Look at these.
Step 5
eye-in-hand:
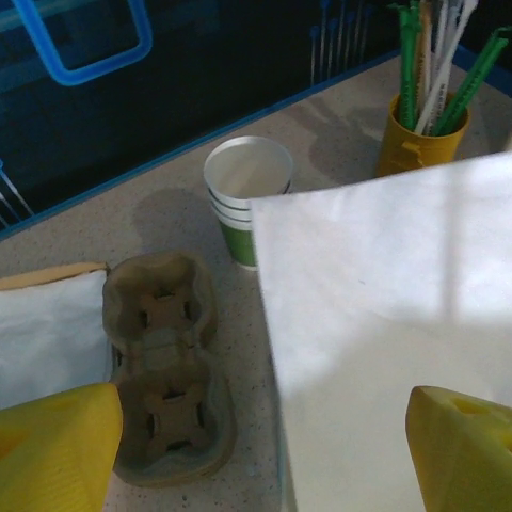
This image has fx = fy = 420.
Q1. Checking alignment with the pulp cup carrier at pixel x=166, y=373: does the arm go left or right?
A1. left

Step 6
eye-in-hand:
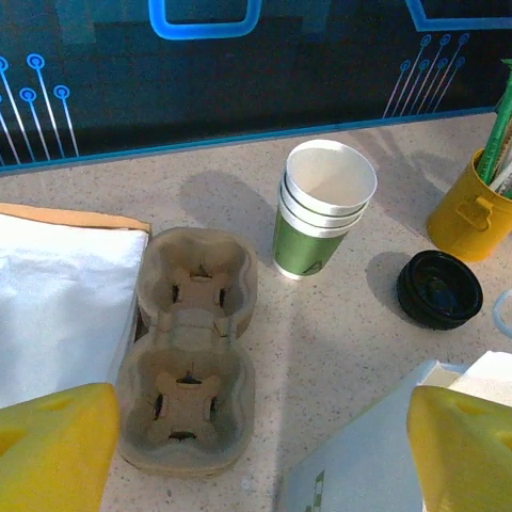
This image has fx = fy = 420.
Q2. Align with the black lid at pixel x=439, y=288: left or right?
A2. right

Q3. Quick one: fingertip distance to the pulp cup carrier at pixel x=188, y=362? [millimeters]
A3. roughly 266 millimetres

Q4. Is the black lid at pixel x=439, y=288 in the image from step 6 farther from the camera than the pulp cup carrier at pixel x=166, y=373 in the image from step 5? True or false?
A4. true

